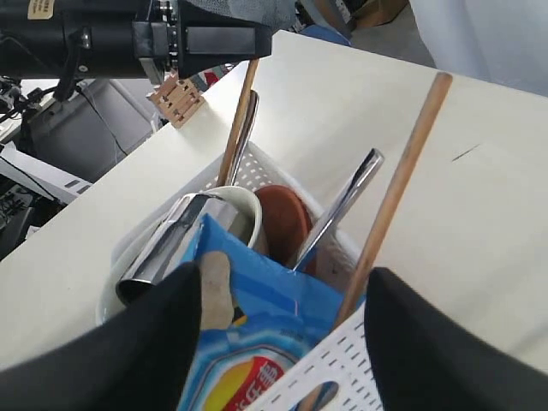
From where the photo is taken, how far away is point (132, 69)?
0.945 ft

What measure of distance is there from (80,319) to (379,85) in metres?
0.419

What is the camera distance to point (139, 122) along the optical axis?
277.5 cm

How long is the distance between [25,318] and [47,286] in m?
0.048

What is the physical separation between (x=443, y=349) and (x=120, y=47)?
0.880 ft

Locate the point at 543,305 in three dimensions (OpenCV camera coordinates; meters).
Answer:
(0.137, 0.059, 0.217)

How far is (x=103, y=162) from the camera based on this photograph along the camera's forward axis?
2751 millimetres

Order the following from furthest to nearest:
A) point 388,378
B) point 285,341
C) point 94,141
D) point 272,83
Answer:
point 94,141 > point 272,83 > point 285,341 > point 388,378

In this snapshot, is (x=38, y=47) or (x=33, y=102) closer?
(x=38, y=47)

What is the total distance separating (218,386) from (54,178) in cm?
231.7

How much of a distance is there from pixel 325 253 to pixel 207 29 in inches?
6.50

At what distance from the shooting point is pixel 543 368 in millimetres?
199

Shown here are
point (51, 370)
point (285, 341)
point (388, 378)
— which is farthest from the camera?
point (285, 341)

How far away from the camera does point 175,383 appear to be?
0.261 feet

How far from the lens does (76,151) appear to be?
104.36 inches

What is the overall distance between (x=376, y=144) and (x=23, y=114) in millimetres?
2382

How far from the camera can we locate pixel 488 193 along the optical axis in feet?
0.919

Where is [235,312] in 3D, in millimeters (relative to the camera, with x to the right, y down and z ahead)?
(-14, 46, 160)

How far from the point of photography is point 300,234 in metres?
0.243

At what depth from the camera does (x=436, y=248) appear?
27.5cm

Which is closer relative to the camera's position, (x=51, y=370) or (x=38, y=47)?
(x=51, y=370)

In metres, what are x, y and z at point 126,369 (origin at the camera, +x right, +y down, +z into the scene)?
(-0.023, 0.028, 0.066)

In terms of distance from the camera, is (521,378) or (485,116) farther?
(485,116)
